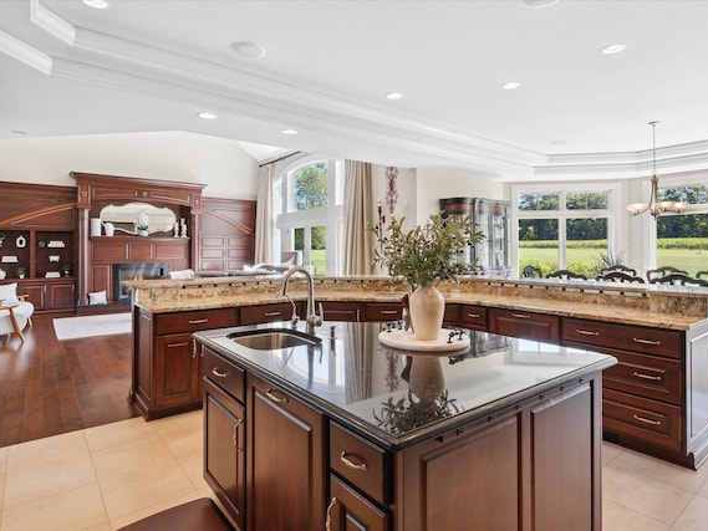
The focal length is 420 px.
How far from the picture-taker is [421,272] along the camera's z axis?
1.79 m

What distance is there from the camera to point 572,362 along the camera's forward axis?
167cm

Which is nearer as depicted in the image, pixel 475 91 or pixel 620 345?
pixel 620 345

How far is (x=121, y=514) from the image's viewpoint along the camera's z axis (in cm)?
216

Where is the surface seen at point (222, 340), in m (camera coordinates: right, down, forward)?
(-0.66, 0.37, 2.08)

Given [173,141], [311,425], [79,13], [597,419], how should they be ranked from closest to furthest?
[311,425] < [597,419] < [79,13] < [173,141]

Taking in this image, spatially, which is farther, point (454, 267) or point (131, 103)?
point (131, 103)

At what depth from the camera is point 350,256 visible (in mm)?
7160

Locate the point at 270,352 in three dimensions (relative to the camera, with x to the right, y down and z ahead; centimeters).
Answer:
(-37, 38, 181)

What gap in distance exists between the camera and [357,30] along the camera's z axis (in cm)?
286

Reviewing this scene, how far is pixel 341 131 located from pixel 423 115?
1024 mm

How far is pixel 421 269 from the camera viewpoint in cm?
179

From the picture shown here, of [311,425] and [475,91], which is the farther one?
[475,91]

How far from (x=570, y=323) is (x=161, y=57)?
3.61 metres

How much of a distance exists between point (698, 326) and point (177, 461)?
343 centimetres

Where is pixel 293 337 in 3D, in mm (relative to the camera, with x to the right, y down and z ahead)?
(-338, 398, 2293)

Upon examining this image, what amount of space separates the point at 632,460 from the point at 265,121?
3.80 m

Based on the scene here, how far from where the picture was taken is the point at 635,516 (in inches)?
84.3

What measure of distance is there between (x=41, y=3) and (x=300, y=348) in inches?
100

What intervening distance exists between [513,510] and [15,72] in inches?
145

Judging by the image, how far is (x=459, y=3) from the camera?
8.41 feet

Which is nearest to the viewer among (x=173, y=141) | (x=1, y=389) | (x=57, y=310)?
(x=1, y=389)

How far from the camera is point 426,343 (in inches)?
72.0
